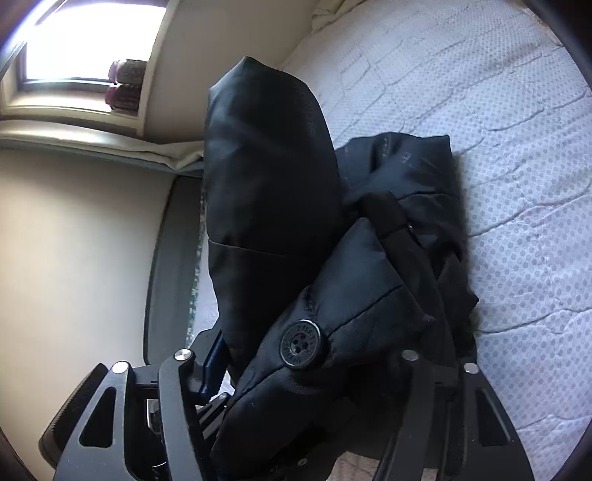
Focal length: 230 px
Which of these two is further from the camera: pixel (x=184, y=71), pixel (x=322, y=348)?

Pixel (x=184, y=71).

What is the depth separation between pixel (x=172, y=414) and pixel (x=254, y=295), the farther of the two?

Around 44mm.

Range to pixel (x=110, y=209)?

Around 948mm.

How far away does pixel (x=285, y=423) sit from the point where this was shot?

Around 71mm.

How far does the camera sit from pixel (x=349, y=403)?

Around 82mm.

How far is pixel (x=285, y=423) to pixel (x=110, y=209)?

Around 1370mm.

